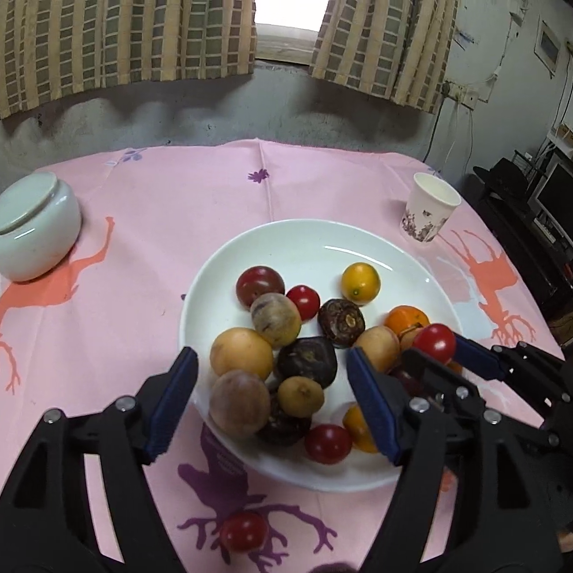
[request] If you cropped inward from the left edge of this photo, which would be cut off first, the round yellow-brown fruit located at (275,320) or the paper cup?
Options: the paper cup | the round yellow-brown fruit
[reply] the round yellow-brown fruit
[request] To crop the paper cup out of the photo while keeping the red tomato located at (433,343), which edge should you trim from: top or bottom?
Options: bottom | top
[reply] top
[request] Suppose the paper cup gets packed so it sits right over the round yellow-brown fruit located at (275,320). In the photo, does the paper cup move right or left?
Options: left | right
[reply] left
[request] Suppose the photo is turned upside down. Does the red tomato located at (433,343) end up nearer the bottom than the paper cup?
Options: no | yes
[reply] no
